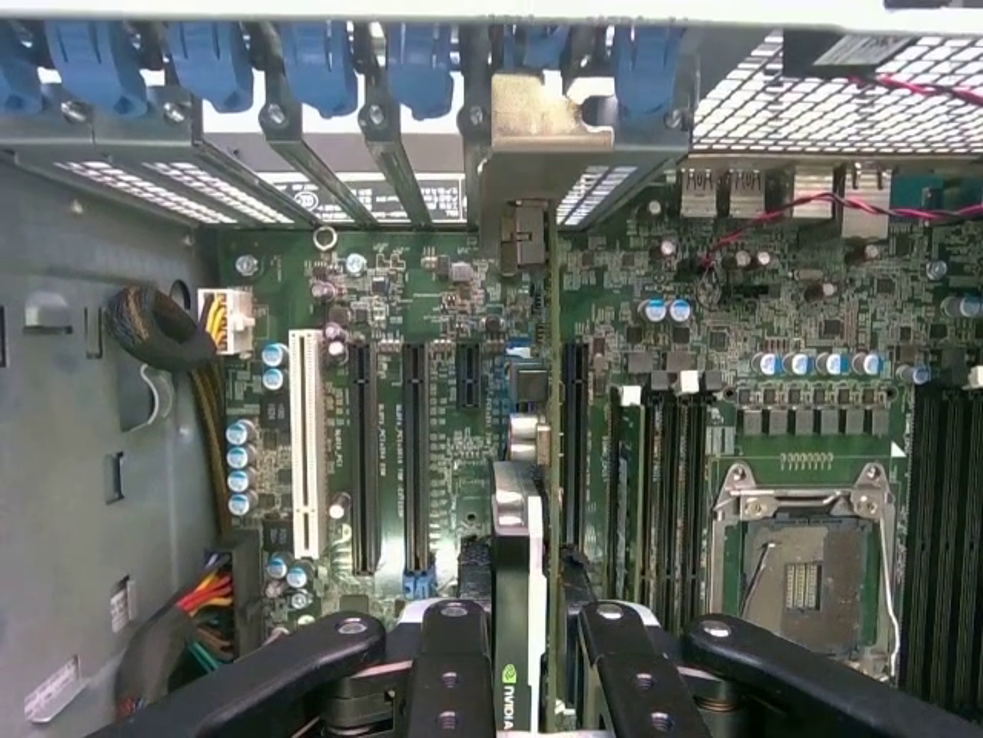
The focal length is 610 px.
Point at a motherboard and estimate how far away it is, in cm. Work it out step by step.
Pixel: (742, 380)
Opposite edges: (228, 392), (914, 447)
Span in the image = √((914 − 228)² + (447 − 392)²) = 688 px
Actual span ≈ 27.6 cm
Depth = focal length × actual span ÷ span in the image = 610 × 27.6 ÷ 688 = 24.5 cm
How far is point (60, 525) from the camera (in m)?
0.154
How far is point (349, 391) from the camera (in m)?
0.234
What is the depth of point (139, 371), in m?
0.190
